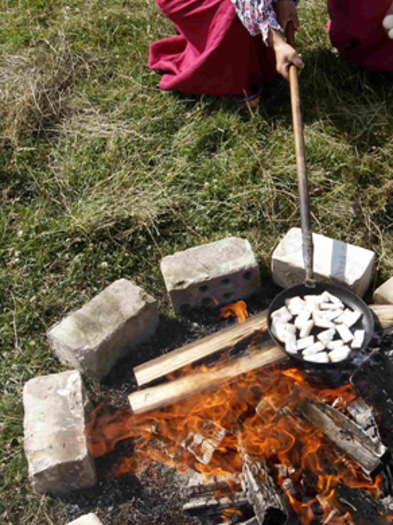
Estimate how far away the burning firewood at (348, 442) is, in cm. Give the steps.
Edges: (307, 399), (380, 466)
Actual size ≈ 39.0 cm
Size in pixels = √((380 - 307)² + (466 - 399)²) = 99 px
Focal length ≈ 720 px
Distance from the camera = focal length · actual size / size in pixels = 720 · 39.0 / 99 = 283.6 cm
